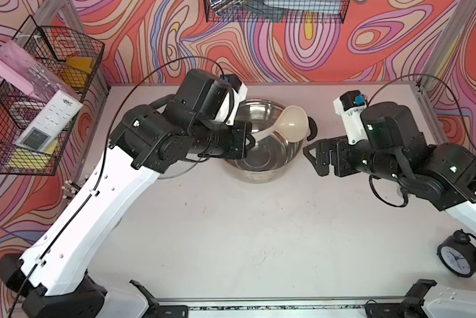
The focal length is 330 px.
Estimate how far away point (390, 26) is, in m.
1.10
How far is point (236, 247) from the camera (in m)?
0.86
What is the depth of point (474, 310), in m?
0.54
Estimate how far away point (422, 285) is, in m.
0.68
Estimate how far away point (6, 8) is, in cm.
76.9
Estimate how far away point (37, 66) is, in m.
0.74
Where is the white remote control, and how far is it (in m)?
(53, 113), 0.692 m
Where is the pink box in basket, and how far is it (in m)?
(26, 69), 0.729 m
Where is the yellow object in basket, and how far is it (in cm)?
(76, 70), 79.3 cm
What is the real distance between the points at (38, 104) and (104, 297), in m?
0.44
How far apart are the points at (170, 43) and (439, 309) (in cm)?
100.7
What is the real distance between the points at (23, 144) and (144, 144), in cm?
45.2
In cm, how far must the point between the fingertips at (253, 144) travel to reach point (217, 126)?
14.0
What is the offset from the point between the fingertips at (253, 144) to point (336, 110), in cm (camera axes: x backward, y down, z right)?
3.7, -6.7, 15.3
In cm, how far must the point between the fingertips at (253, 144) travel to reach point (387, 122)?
26.4
